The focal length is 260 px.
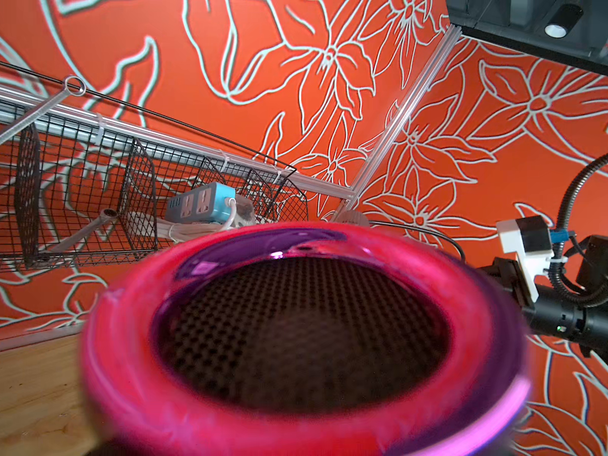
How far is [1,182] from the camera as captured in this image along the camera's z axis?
1.058 ft

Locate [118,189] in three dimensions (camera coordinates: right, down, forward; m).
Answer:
(-0.308, -0.061, 0.418)

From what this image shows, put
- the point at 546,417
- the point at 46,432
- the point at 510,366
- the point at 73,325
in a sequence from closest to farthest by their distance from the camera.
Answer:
the point at 510,366 < the point at 46,432 < the point at 73,325 < the point at 546,417

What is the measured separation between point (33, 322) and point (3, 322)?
0.039m

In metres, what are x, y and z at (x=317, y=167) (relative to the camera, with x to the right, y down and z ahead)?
(0.039, -0.163, 0.726)

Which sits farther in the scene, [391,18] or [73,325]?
[391,18]

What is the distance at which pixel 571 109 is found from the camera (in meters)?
0.607

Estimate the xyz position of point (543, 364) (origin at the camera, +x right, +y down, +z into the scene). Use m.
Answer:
(0.580, 0.311, 0.636)

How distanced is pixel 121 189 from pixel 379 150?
0.742m

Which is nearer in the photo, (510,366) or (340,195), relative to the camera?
(510,366)

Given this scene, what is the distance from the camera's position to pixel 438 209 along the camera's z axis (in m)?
0.777

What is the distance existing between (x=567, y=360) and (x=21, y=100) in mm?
1071

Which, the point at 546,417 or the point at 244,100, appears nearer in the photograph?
the point at 244,100

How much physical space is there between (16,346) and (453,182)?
1.036 meters

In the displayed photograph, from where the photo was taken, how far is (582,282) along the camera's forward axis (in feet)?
1.048

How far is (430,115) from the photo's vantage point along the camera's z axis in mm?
792

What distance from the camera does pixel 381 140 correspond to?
85.6 cm

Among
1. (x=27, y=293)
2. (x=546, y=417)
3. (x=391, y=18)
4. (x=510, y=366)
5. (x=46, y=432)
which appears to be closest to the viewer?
(x=510, y=366)

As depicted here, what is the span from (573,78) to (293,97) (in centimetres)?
67.2

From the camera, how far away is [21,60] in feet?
0.885

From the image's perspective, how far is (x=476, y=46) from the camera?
722 millimetres

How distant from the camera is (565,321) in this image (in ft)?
1.029

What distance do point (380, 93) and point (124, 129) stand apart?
24.80 inches
